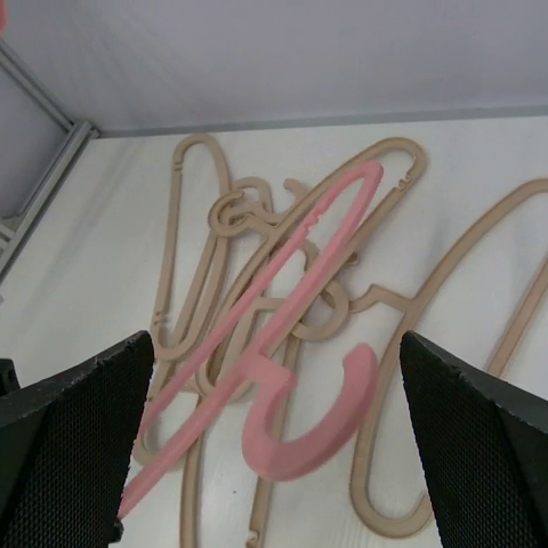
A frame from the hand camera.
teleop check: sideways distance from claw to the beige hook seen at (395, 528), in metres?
0.101 metres to the right.
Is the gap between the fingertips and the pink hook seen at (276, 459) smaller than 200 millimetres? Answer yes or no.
Yes.
